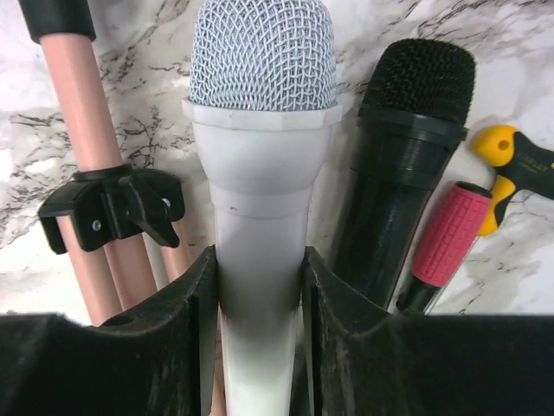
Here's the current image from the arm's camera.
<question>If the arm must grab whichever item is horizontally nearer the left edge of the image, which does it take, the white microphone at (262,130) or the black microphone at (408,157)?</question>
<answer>The white microphone.</answer>
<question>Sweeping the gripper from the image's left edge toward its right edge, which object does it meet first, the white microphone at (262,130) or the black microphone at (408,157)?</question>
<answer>The white microphone.</answer>
